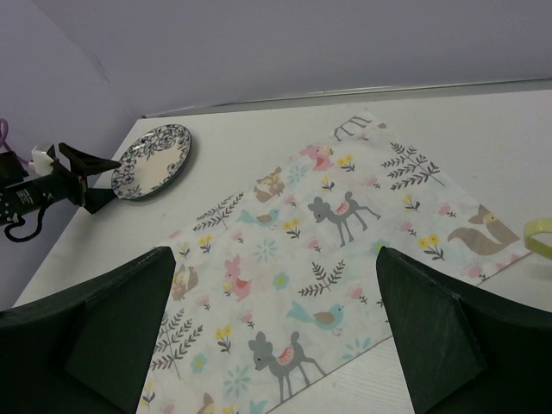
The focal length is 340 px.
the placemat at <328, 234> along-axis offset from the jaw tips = 0.22m.
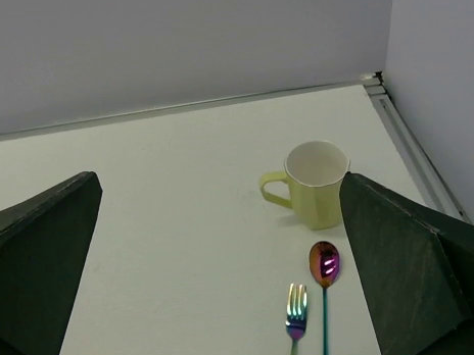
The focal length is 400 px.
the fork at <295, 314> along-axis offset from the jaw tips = 0.06m.
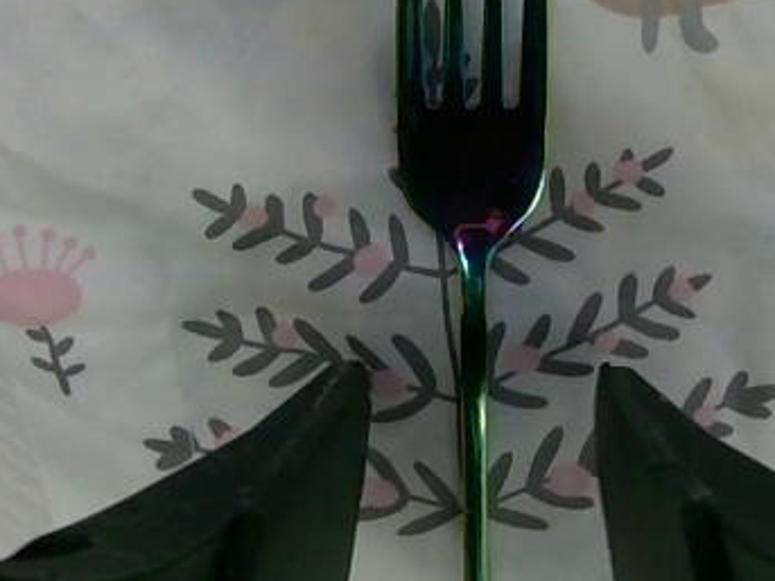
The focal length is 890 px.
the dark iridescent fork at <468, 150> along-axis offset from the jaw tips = 0.02m.
